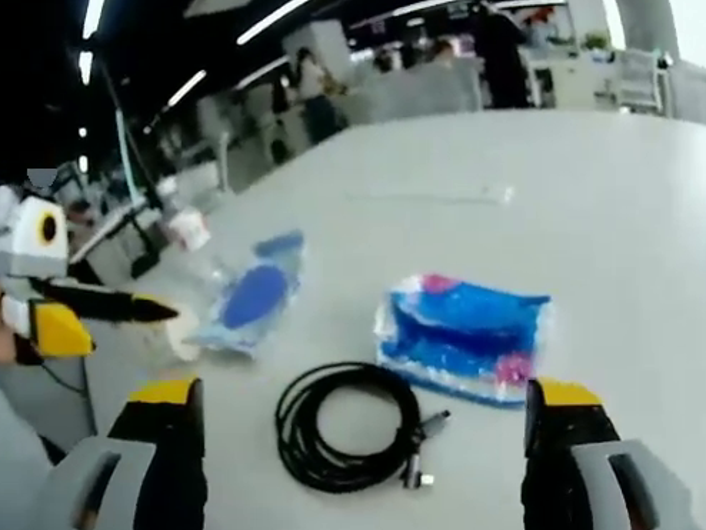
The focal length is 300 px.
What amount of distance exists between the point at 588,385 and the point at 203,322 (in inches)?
16.85

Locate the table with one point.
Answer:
(656, 240)

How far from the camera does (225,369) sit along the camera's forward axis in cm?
29.1

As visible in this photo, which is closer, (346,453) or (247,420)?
(346,453)

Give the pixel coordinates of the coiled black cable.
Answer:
(349, 426)

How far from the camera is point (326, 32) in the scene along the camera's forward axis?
130.61 inches

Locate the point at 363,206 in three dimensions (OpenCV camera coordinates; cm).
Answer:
(1.8, -9.8, 50.1)

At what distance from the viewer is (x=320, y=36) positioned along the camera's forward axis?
3.342 m

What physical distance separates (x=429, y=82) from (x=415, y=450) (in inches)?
111.61

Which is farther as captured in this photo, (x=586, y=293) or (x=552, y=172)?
(x=552, y=172)

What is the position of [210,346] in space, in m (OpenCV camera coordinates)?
(-0.157, 0.092, 0.301)

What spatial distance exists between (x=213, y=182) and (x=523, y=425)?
7.270 ft

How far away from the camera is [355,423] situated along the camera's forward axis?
0.206m

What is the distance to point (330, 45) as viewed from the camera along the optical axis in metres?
3.430

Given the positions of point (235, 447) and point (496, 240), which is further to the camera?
point (496, 240)

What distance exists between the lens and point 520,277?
0.263 meters

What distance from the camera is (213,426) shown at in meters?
0.232

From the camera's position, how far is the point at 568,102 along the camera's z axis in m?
1.979

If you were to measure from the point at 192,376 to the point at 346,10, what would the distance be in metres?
4.587
